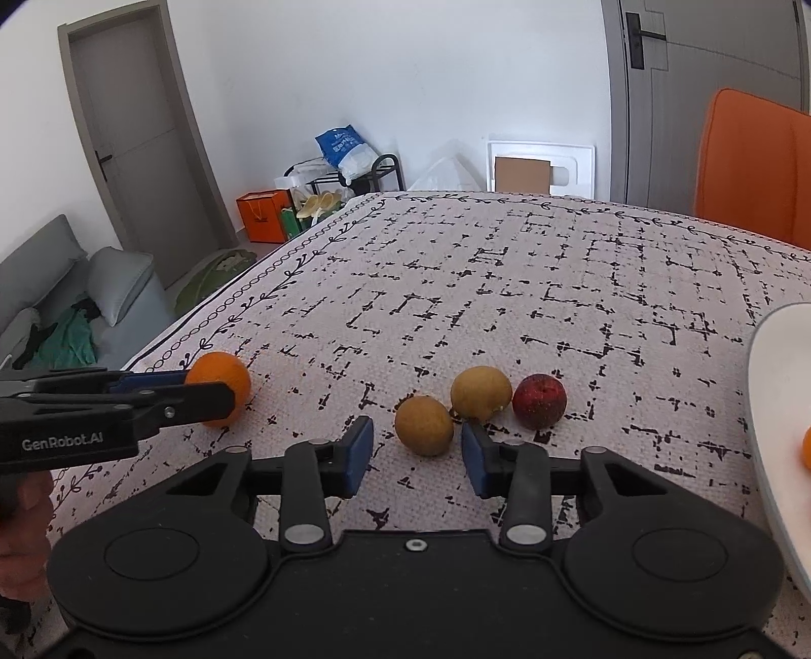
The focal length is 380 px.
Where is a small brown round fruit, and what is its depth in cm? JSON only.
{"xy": [424, 426], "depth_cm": 15.8}
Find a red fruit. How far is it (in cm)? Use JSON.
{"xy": [539, 399], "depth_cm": 15.9}
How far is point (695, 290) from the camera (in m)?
0.217
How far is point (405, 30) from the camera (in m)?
1.278
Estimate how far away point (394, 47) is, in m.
1.356
